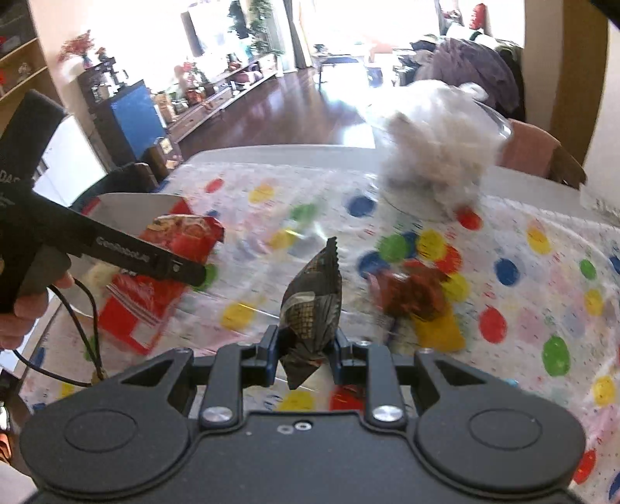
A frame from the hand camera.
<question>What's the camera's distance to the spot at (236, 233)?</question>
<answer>~0.465 meters</answer>
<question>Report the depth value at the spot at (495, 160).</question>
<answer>~0.328 meters</answer>
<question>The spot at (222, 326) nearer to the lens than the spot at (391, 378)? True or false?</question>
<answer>False</answer>
